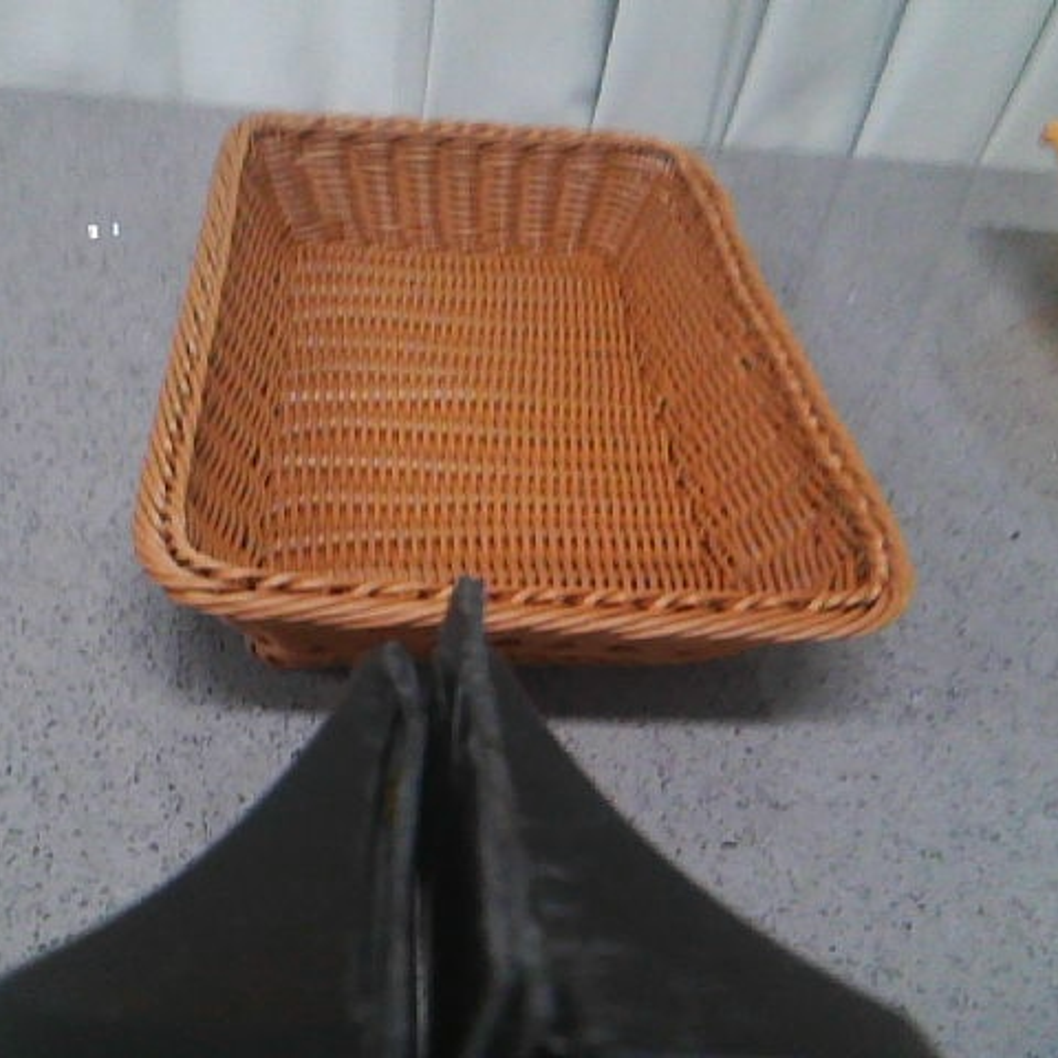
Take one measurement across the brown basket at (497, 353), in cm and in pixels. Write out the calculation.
Physical size ≈ 24.3 cm
Edge pixels: (164, 390), (821, 390)
Size in the image = 821 - 164 = 657 px
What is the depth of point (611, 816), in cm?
8.0
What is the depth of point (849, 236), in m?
0.665
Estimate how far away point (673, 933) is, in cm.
6.4
